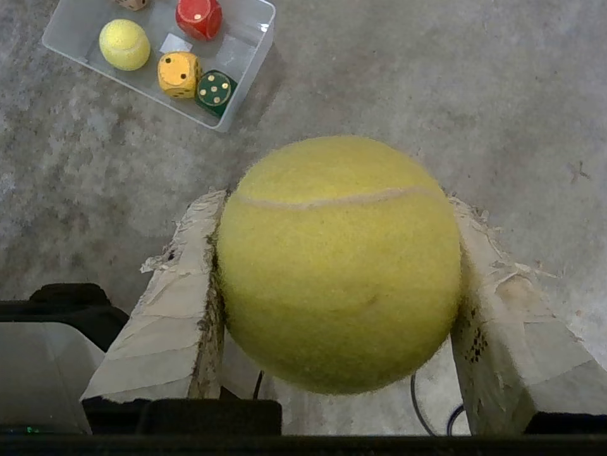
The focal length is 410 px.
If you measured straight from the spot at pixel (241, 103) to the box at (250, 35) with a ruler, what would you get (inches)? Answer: The distance of the spot at pixel (241, 103) from the box at (250, 35) is about 3.9 in.
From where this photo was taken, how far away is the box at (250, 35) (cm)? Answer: The distance from the camera to the box at (250, 35) is 58.0 cm.
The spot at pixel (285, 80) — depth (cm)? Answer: The distance from the camera to the spot at pixel (285, 80) is 59.4 cm.
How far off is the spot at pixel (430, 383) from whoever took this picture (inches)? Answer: The range from the camera to the spot at pixel (430, 383) is 23.4 in.
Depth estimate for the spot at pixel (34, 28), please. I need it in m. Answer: Looking through the camera, the spot at pixel (34, 28) is about 0.603 m away.
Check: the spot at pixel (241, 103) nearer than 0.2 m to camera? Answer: no
